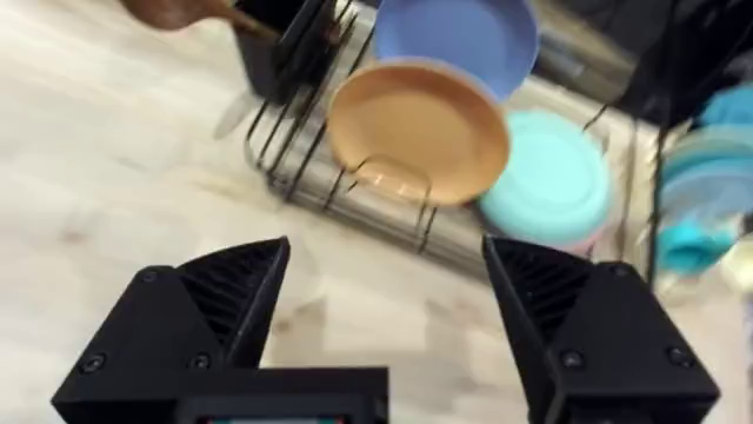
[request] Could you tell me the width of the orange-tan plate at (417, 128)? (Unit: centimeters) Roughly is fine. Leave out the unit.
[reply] 18
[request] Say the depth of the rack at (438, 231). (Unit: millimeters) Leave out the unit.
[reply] 484
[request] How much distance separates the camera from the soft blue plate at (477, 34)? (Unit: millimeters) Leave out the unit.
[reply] 466
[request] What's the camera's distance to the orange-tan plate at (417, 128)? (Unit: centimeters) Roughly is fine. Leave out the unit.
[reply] 43
